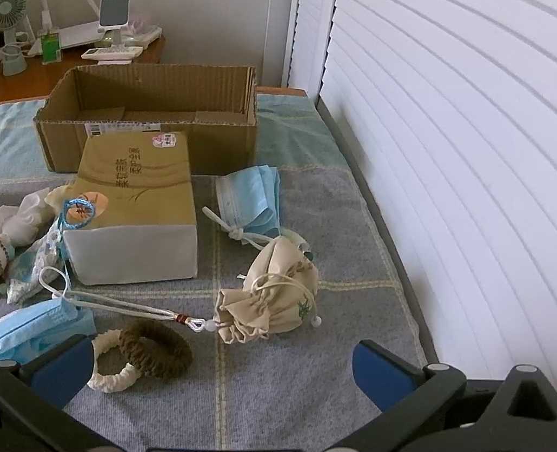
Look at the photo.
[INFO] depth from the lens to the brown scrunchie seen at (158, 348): 9.4 inches
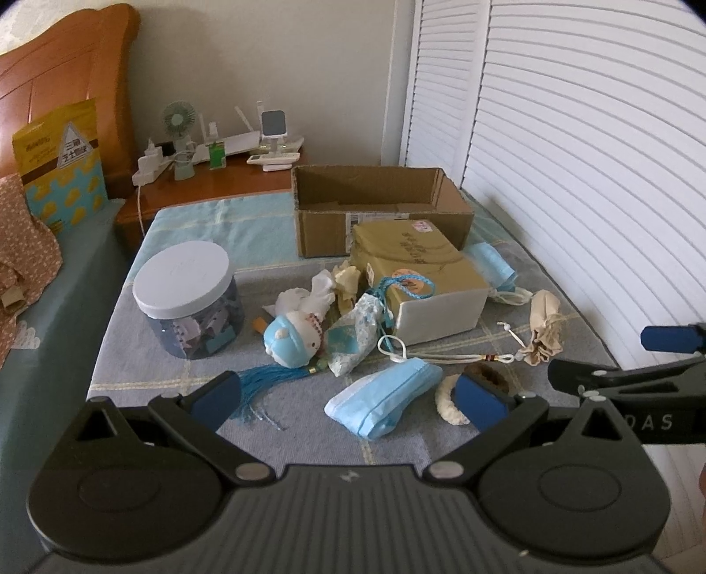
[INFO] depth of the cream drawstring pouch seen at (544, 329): 10.0 inches
